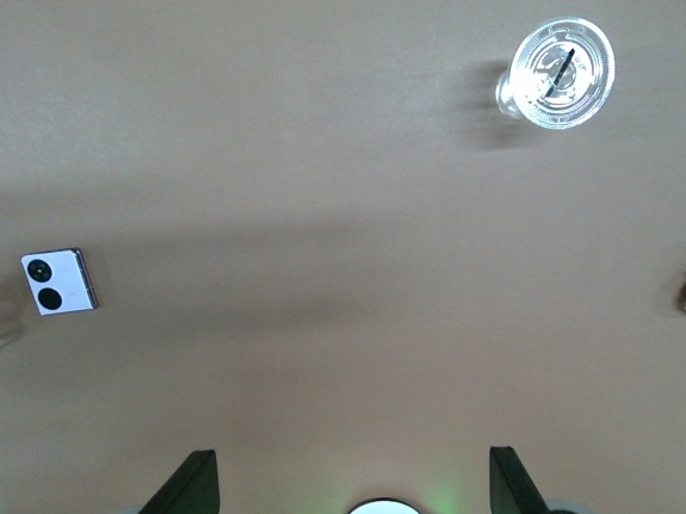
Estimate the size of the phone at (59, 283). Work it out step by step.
Physical size ≈ 8.2 cm
Endpoints: (49, 252), (68, 311)
Size in the image = sqrt((68 - 49)^2 + (311 - 252)^2) = 62 px
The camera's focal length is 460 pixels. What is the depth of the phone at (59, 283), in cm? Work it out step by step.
Depth = focal length * physical size / size in the image = 460 * 8.2 / 62 = 60.8 cm
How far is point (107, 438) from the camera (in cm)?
70.1
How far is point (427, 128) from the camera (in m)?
0.570
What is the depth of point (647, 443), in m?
0.699
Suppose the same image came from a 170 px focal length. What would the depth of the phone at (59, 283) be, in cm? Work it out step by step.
Depth = focal length * physical size / size in the image = 170 * 8.2 / 62 = 22.5 cm
